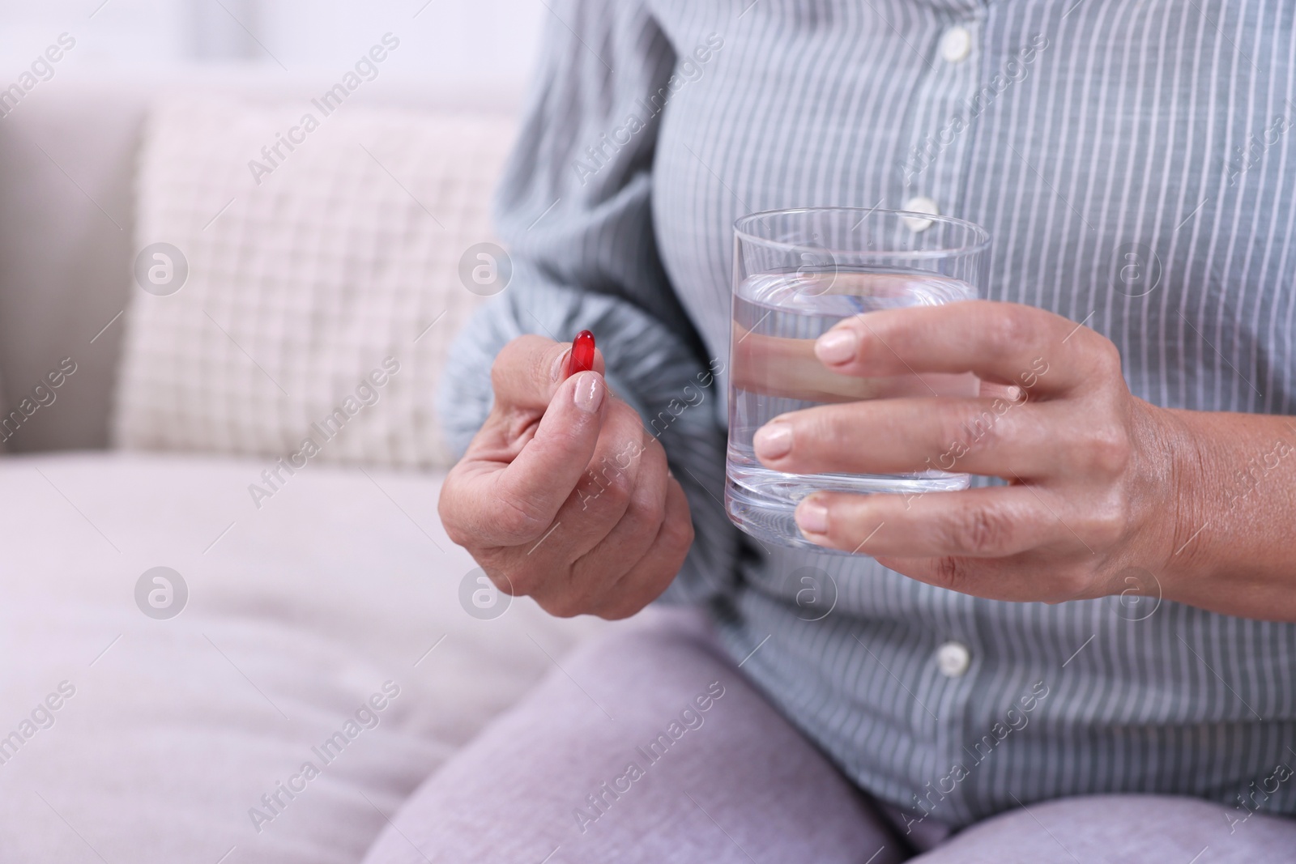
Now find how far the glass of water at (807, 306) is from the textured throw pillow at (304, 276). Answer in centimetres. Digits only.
71.4
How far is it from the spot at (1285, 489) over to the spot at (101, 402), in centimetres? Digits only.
95.9
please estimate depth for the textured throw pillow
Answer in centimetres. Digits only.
111.9
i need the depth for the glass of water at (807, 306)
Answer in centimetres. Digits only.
48.0
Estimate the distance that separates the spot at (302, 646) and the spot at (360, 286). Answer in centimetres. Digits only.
34.9
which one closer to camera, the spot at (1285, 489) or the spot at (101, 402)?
spot at (1285, 489)
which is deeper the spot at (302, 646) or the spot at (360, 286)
spot at (360, 286)
